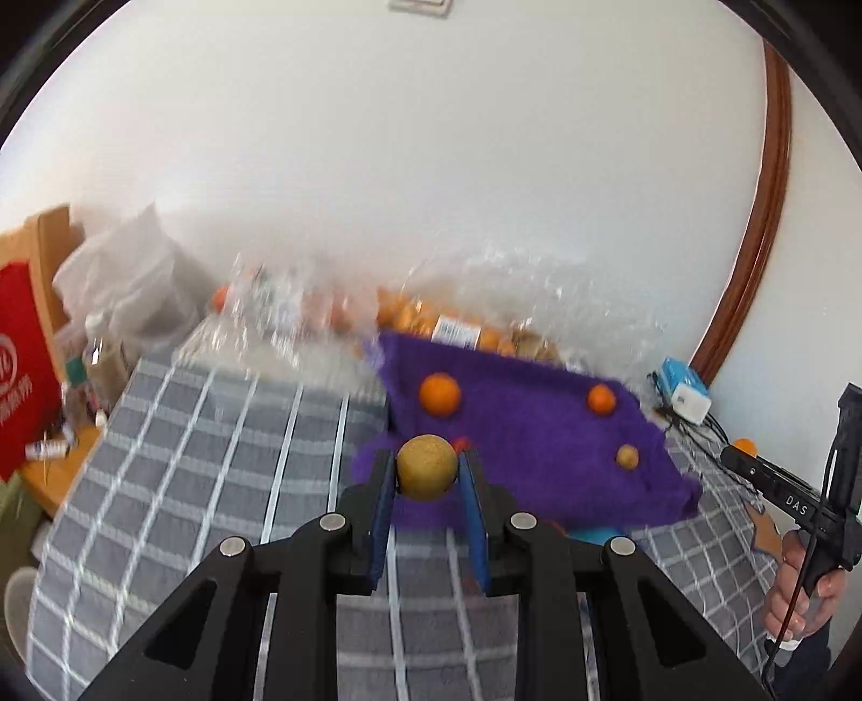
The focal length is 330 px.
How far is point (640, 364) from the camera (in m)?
0.497
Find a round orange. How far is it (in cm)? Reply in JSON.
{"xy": [438, 390], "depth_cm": 30.3}
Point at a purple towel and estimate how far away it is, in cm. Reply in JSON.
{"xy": [531, 424], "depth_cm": 33.8}
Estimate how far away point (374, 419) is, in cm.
28.6
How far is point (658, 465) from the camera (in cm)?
30.6
